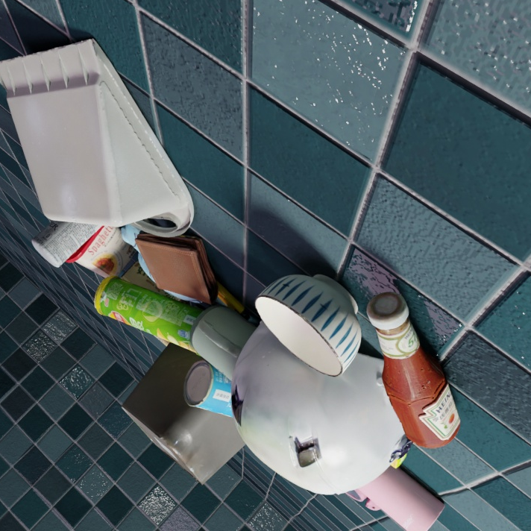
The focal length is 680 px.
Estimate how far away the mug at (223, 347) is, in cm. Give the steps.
Edges: (195, 321), (241, 350)
Actual size ≈ 7.7 cm
Size in pixels = √((241 - 195)² + (350 - 321)²) = 54 px
Depth = focal length × actual size / size in pixels = 680 × 7.7 / 54 = 97.0 cm
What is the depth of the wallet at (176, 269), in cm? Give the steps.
Edges: (135, 238), (214, 302)
Actual size ≈ 14.5 cm
Size in pixels = √((214 - 135)² + (302 - 238)²) = 102 px
Depth = focal length × actual size / size in pixels = 680 × 14.5 / 102 = 96.7 cm
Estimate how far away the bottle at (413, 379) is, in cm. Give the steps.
Edges: (375, 295), (442, 447)
Actual size ≈ 15.9 cm
Size in pixels = √((442 - 375)² + (447 - 295)²) = 166 px
Depth = focal length × actual size / size in pixels = 680 × 15.9 / 166 = 65.1 cm
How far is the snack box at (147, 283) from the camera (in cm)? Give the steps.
Edges: (126, 271), (168, 343)
Actual size ≈ 15.8 cm
Size in pixels = √((168 - 126)² + (343 - 271)²) = 83 px
Depth = focal length × actual size / size in pixels = 680 × 15.8 / 83 = 129.4 cm
